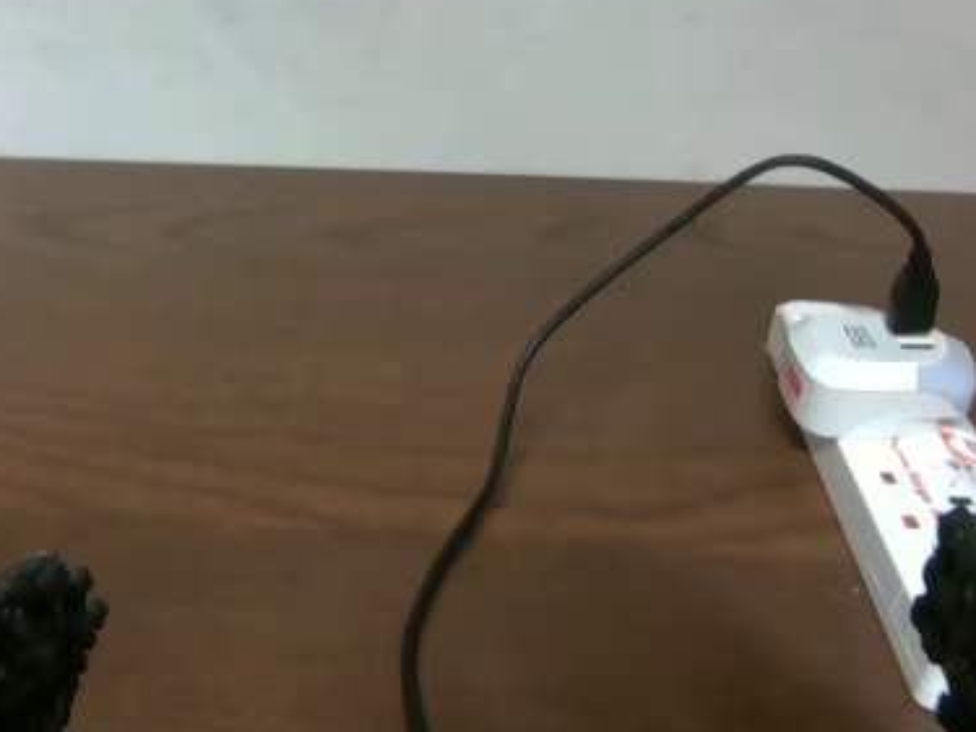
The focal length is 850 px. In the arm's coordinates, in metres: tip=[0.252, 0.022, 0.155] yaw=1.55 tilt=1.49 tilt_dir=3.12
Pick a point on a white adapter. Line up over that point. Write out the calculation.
White adapter: at (875, 386)
Where the gripper would land: below the picture
Offset right in the picture ≈ 0.152 m
Offset up in the picture ≈ 0.201 m
Picture right, in the arm's axes = (cos(yaw), sin(yaw)) = (cos(1.55), sin(1.55)) = (0.021, 1.000)
Picture up, in the arm's axes = (-sin(yaw), cos(yaw)) = (-1.000, 0.021)
Move = offset right × picture right + offset up × picture up = 0.152 × (0.021, 1.000) + 0.201 × (-1.000, 0.021) = (-0.198, 0.156) m
New position = tip + move = (0.252, 0.022) + (-0.198, 0.156) = (0.054, 0.178) m
Length of the move = √((-0.198)² + 0.156²) = 0.252 m
Lined up already (within 0.02 m)? 0.252 ≥ 0.02, so no
